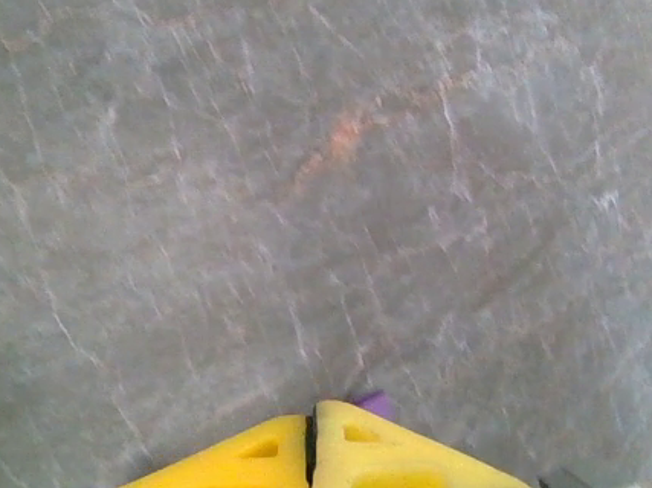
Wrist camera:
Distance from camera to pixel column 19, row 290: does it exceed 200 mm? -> no
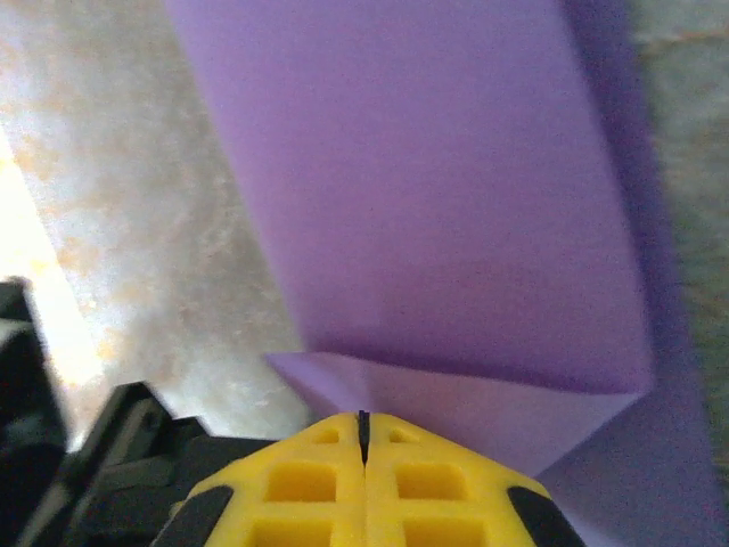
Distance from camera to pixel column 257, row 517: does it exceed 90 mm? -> no
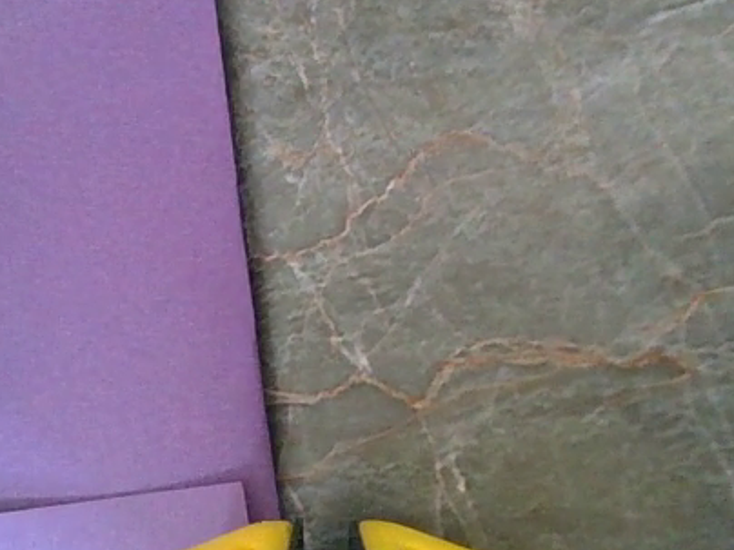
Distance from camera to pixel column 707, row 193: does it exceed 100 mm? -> no
